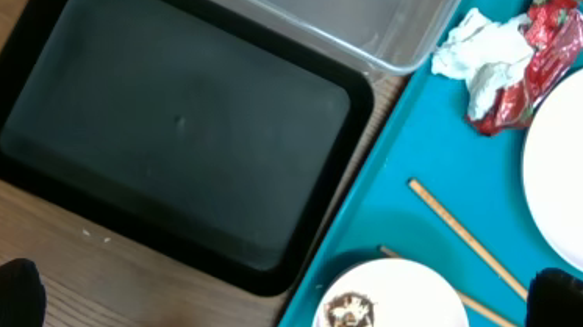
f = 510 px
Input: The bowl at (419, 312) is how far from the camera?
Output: 40.0 cm
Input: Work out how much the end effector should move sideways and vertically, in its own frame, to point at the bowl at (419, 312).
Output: 10.5 cm right / 24.7 cm down
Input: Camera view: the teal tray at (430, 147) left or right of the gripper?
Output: Right
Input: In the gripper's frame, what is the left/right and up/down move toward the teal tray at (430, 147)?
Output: 12.2 cm right / 14.7 cm down
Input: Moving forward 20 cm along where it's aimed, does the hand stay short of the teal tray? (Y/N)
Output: Y
